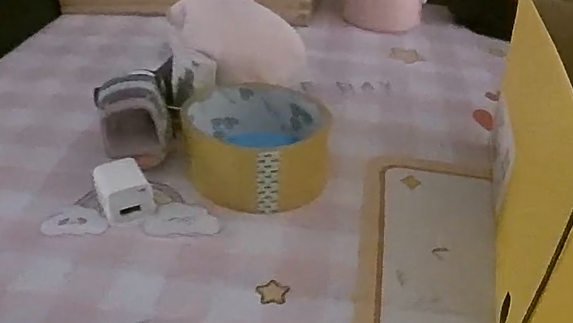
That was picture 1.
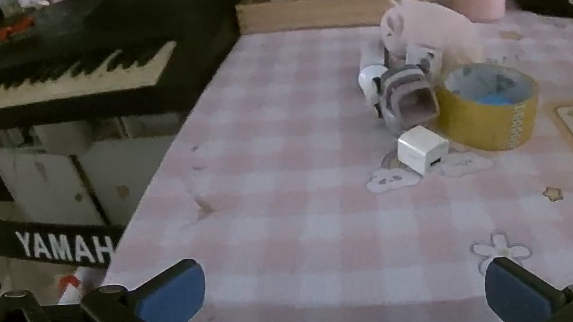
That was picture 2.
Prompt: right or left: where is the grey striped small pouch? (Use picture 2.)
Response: right

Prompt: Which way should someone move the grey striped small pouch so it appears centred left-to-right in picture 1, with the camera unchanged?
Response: right

